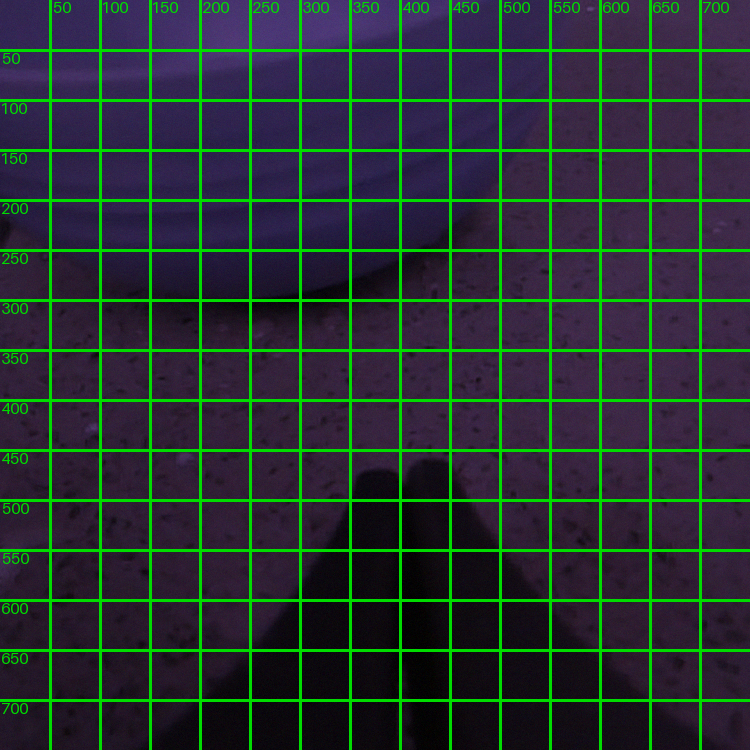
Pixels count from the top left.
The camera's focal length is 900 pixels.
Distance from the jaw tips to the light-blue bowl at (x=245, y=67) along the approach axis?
37 millimeters

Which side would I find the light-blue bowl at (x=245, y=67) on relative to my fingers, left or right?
left

